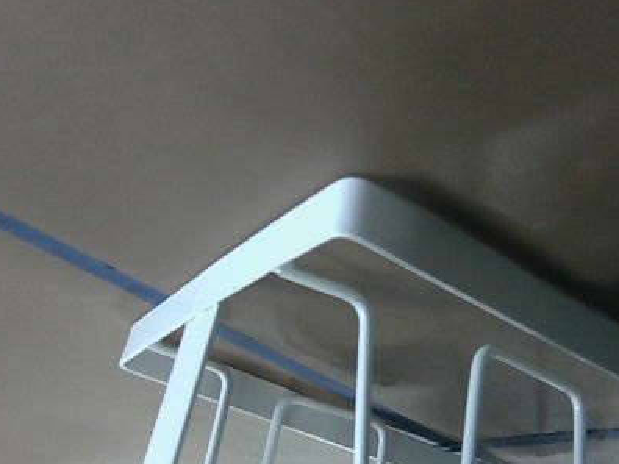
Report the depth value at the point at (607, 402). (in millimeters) approximately 226 millimeters
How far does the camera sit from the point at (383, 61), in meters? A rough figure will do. approximately 0.12 meters
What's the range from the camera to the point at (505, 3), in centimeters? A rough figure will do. approximately 11 centimeters
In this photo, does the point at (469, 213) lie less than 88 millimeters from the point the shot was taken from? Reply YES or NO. NO
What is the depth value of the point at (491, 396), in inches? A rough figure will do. approximately 9 inches
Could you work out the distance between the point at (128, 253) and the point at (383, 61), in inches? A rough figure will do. approximately 4 inches
